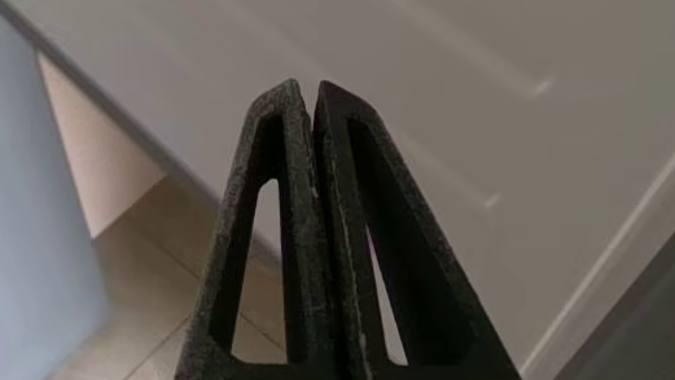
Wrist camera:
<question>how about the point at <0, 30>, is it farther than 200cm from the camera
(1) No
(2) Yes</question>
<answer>(1)</answer>
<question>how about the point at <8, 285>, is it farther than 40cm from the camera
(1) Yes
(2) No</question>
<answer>(1)</answer>
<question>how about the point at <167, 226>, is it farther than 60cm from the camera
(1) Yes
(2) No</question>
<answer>(1)</answer>
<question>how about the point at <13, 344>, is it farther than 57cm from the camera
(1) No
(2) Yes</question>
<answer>(2)</answer>
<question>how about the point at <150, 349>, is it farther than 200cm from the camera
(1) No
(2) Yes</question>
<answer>(1)</answer>
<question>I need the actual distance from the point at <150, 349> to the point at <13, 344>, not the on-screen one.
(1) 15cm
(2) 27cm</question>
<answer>(2)</answer>
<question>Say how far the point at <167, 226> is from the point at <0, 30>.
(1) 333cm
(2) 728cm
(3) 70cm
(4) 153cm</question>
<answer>(3)</answer>
